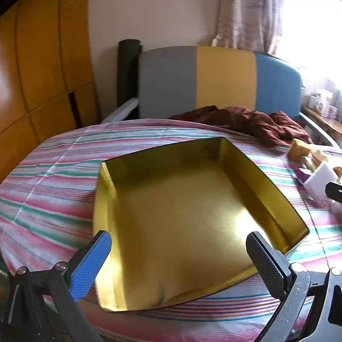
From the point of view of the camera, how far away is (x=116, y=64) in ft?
3.445

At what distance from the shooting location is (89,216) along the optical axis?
10.29 inches

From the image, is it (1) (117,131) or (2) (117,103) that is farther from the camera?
(2) (117,103)

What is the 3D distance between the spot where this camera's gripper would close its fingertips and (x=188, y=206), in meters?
0.143

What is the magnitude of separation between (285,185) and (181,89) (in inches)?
32.42

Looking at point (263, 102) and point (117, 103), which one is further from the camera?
point (117, 103)

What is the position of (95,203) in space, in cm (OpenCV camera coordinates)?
(-11.2, 4.7, 21.8)

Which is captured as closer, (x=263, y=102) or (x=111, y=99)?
(x=263, y=102)

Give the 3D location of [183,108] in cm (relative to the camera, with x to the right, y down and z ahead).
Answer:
(7.4, -38.8, 95.0)

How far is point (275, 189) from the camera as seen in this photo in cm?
21.9

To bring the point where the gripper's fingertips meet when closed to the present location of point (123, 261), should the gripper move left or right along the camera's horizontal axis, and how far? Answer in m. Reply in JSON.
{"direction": "left", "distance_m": 0.075}

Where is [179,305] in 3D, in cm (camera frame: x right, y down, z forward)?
(0.8, 16.0, 14.4)

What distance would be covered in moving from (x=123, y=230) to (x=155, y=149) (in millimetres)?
173

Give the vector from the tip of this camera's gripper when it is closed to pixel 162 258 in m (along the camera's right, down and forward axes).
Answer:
(-0.018, 0.074, 0.071)

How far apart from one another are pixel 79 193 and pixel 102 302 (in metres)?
0.248

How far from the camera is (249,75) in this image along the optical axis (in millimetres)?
794

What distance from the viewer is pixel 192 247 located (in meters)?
0.209

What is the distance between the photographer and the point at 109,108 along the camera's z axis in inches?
50.80

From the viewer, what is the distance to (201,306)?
141 mm

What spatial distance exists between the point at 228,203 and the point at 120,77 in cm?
112.5

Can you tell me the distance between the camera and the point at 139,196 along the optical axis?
292 millimetres

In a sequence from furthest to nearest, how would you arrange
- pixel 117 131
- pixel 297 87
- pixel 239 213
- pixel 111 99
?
pixel 111 99 > pixel 297 87 > pixel 117 131 > pixel 239 213

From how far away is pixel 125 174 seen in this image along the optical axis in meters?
0.339

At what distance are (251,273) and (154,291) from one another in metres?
0.129

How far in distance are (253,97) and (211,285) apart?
1.033 m

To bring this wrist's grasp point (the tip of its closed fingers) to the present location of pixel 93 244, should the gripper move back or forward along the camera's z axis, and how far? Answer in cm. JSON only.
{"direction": "back", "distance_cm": 4.4}

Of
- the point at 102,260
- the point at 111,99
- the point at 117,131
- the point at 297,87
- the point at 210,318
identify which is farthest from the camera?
the point at 111,99
